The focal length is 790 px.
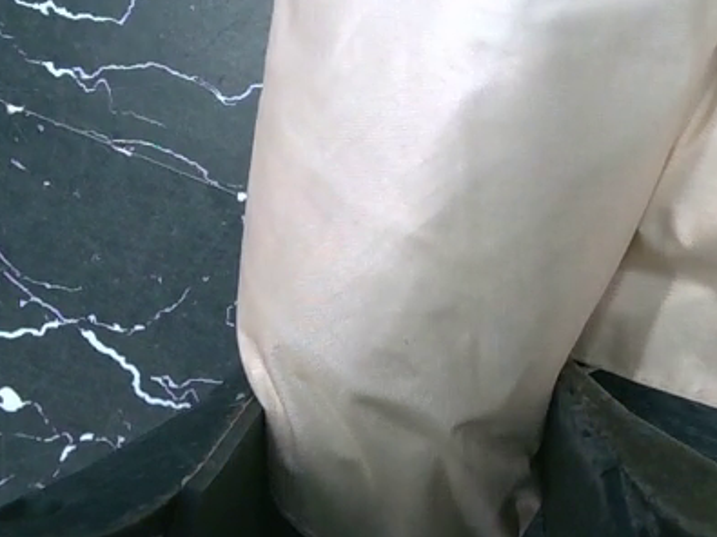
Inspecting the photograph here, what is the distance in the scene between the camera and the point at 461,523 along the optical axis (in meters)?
0.11

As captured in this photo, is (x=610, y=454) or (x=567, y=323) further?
(x=567, y=323)

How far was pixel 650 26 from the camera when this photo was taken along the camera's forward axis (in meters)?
0.10

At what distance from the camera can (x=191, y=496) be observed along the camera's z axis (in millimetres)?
81

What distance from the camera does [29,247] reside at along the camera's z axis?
0.19 metres

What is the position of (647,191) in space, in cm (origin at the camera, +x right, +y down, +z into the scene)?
(4.2, -1.1, 10.9)

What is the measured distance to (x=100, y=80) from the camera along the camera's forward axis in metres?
0.18

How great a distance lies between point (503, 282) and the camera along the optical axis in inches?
4.07

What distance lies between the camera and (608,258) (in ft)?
0.36

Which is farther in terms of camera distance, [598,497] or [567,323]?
[567,323]

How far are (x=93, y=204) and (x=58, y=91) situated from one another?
2.6 cm

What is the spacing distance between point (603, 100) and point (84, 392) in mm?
140

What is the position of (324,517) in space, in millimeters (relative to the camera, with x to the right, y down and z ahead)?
(-5, 36, 113)

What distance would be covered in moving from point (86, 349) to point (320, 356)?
0.324ft

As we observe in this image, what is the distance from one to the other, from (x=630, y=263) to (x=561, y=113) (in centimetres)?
4.0

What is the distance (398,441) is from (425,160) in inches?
1.51

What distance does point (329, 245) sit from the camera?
10.5 cm

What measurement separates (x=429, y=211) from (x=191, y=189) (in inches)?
3.37

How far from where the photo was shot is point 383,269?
102 mm

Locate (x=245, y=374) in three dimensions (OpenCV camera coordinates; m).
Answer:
(-0.017, 0.017, 0.125)
